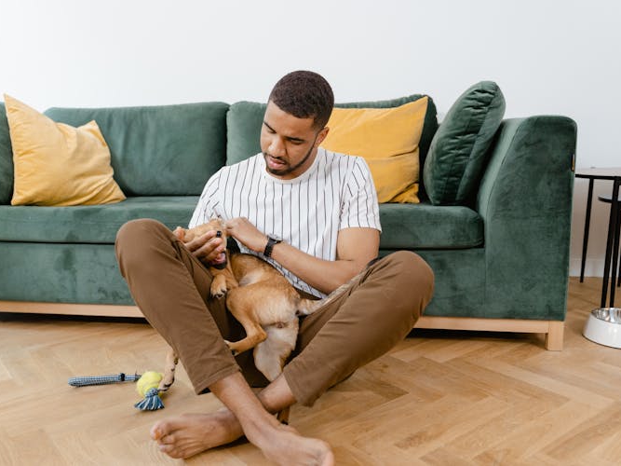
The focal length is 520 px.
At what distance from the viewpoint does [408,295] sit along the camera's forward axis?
1.17 metres

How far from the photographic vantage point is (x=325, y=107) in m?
1.35

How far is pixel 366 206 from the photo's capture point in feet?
4.76

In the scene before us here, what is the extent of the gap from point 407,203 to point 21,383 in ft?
5.07

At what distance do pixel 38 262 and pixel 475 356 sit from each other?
1.75 meters

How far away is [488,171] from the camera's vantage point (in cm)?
200

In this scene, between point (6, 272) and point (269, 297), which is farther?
point (6, 272)

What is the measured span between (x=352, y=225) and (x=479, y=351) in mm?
834

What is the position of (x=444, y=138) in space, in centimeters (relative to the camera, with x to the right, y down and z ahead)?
(54, -38, 207)

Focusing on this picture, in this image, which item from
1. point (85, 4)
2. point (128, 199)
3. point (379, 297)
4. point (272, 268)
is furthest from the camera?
point (85, 4)

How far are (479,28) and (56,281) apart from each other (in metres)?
2.46

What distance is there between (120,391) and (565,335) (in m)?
1.68

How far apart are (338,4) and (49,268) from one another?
79.2 inches

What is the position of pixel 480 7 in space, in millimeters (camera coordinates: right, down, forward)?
(925, -1221, 2810)

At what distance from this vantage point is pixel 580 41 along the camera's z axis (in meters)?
2.80

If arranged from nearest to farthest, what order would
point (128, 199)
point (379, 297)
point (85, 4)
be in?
1. point (379, 297)
2. point (128, 199)
3. point (85, 4)

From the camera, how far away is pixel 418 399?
153cm

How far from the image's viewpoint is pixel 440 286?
194 cm

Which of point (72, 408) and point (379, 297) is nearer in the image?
point (379, 297)

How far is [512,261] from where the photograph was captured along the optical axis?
6.20 ft

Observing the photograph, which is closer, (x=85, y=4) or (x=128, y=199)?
(x=128, y=199)

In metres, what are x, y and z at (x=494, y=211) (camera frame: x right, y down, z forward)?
(0.67, -0.08, 1.87)

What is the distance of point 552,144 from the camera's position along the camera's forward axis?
1.80m
